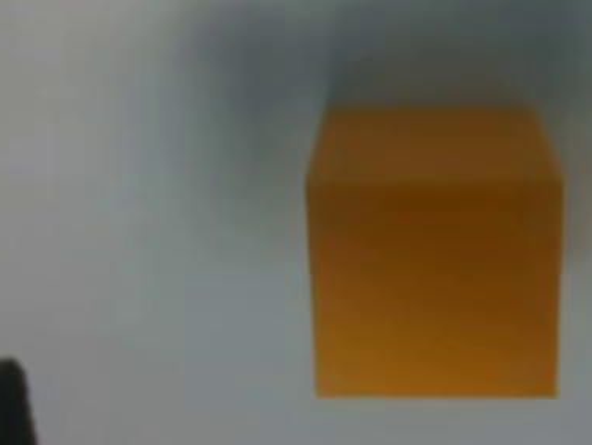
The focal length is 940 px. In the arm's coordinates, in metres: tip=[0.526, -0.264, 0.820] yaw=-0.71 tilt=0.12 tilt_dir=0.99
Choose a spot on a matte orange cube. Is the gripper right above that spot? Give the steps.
Matte orange cube: at (434, 251)
Where the gripper would land: (413, 296)
Error right in the picture ≈ 0.003 m
Error up in the picture ≈ 0.008 m
Picture right, in the arm's axes = (cos(yaw), sin(yaw)) = (cos(-0.71), sin(-0.71)) = (0.758, -0.652)
Picture up, in the arm's axes = (-sin(yaw), cos(yaw)) = (0.652, 0.758)
Move = error right × picture right + error up × picture up = 0.003 × (0.758, -0.652) + 0.008 × (0.652, 0.758) = (0.007, 0.004) m
Target = tip + move = (0.526, -0.264) + (0.007, 0.004) = (0.533, -0.260) m
Distance to move = √(0.007² + 0.004²) = 0.008 m
Lined up (within 0.02 m)? 0.008 < 0.02, so yes
